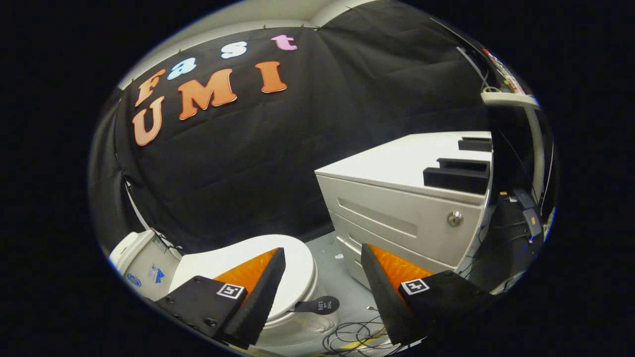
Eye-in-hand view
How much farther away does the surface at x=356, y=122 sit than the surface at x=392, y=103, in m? 0.260 metres
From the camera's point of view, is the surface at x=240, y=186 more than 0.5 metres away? Yes
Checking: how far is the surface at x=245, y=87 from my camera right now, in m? 0.771 metres
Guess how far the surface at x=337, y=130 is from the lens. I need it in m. 1.105 metres
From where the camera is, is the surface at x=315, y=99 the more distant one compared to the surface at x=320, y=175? Yes
